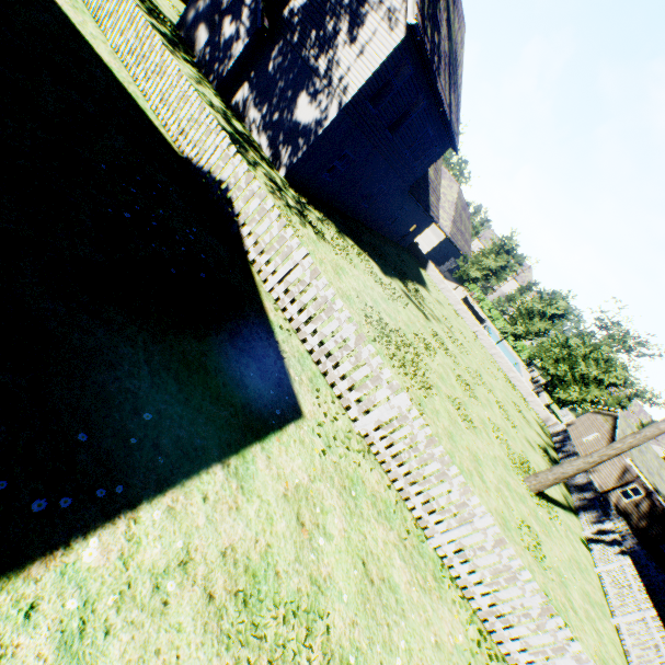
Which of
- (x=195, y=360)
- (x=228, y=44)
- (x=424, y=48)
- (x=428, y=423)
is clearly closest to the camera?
(x=195, y=360)

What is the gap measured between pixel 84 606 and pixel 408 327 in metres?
13.9

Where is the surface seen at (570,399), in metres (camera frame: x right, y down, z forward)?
(20.27, 5.72, 30.23)

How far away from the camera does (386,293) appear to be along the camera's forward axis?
16.2 meters

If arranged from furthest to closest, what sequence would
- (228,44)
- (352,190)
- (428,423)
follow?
(352,190), (228,44), (428,423)

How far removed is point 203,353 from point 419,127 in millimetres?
17417

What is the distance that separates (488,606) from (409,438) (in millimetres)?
3578

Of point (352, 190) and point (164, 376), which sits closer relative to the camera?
point (164, 376)

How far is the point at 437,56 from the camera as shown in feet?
48.7

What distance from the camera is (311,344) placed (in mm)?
7323

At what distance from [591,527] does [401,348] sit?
515 inches

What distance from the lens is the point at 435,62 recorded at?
573 inches

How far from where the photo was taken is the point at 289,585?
13.0ft

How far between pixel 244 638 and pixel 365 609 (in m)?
1.90

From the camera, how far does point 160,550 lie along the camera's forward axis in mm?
3223

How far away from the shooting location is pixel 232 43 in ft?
48.6

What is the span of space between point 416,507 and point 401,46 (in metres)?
14.8

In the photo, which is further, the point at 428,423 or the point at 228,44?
the point at 228,44

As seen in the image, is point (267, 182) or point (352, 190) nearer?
point (267, 182)

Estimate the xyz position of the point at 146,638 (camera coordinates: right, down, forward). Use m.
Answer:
(-1.49, 2.45, 2.78)

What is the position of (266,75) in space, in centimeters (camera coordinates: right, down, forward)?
(-281, -1095, 1487)

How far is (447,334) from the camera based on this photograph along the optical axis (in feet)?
70.7

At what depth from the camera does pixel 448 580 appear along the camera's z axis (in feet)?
20.7
